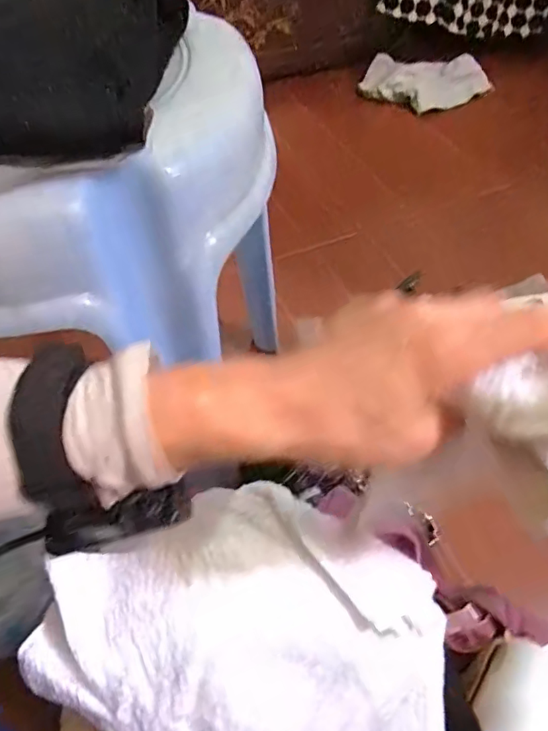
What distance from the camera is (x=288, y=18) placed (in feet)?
3.579

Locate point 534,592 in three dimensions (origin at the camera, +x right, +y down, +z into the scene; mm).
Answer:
(285, 249, 581)

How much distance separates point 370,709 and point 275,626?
80mm

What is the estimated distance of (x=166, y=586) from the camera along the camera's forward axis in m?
0.366

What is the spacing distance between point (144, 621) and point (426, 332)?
0.939 ft

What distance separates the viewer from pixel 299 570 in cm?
36.1

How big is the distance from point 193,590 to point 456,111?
1144mm

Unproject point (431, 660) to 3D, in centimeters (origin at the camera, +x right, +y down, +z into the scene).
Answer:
(10.7, 20.1, 36.2)

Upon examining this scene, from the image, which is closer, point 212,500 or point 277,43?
point 212,500

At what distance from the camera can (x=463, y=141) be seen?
114.2cm

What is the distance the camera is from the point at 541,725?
17.06 inches

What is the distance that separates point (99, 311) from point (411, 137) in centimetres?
105.7

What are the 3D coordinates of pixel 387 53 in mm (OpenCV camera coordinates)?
(254, -695, 1183)

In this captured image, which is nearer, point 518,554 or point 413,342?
point 413,342

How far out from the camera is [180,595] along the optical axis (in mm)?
359

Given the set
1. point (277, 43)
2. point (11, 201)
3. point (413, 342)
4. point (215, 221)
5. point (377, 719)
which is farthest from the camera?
point (277, 43)

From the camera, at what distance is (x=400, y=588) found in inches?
14.44

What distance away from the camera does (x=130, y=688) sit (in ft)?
1.146

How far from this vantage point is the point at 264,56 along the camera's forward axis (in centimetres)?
112.8

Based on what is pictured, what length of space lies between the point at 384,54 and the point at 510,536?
1.052 meters

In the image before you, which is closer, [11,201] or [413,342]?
[413,342]

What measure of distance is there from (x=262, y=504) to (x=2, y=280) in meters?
0.222

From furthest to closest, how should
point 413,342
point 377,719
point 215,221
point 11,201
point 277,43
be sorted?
point 277,43 > point 377,719 > point 215,221 > point 11,201 > point 413,342
